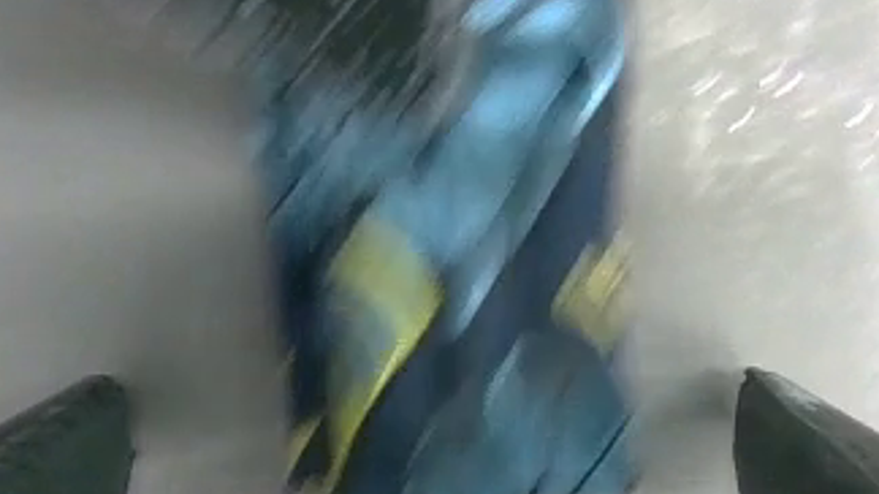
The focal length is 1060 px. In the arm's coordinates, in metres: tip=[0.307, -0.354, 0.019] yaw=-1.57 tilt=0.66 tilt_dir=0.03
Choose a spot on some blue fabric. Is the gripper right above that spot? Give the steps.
Blue fabric: at (451, 261)
Going straight down, the gripper lands at: (428, 393)
Offset right in the picture ≈ 0.004 m
Offset up in the picture ≈ 0.027 m
Picture right, in the arm's axes = (cos(yaw), sin(yaw)) = (cos(-1.57), sin(-1.57)) = (0.001, -1.000)
Picture up, in the arm's axes = (-sin(yaw), cos(yaw)) = (1.000, 0.001)
Move = offset right × picture right + offset up × picture up = 0.004 × (0.001, -1.000) + 0.027 × (1.000, 0.001) = (0.027, -0.004) m
New position = tip + move = (0.307, -0.354) + (0.027, -0.004) = (0.334, -0.358) m
Distance to move = √(0.027² + (-0.004)²) = 0.027 m
Lined up (within 0.02 m)? 0.027 ≥ 0.02, so no
